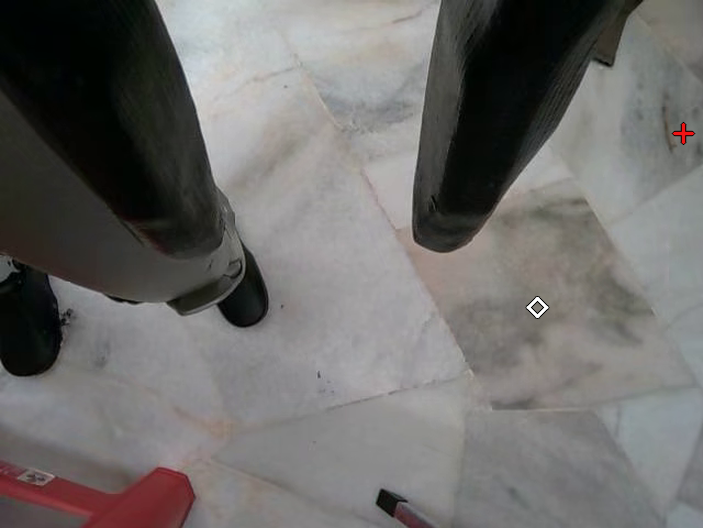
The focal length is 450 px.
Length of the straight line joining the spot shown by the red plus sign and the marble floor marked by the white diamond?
Roughly 405 mm.
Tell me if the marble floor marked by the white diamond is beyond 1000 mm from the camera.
no
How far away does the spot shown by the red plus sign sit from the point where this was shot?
The depth is 727 mm.
